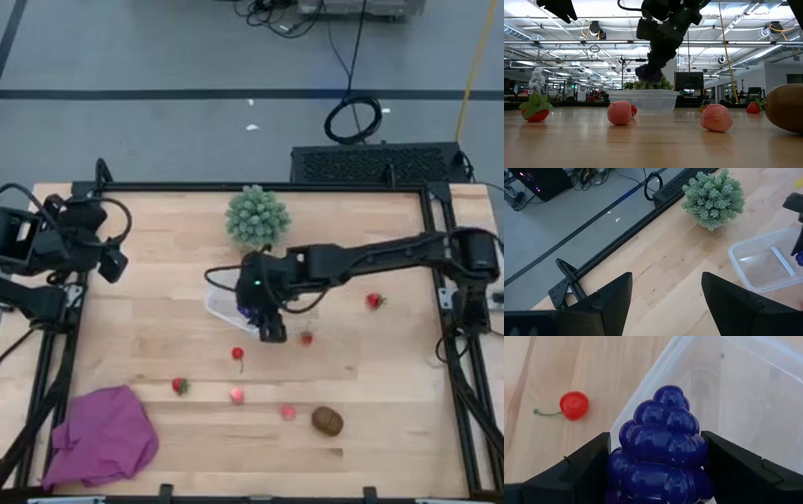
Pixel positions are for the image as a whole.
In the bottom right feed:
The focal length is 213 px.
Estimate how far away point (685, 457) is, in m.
0.079
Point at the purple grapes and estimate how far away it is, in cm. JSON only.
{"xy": [658, 456], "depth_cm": 8.0}
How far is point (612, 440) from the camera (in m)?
0.194
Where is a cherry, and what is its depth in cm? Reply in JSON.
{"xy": [574, 405], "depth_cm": 18.2}
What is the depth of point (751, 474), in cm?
6.5
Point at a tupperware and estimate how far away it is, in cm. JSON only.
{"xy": [765, 383], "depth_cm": 19.9}
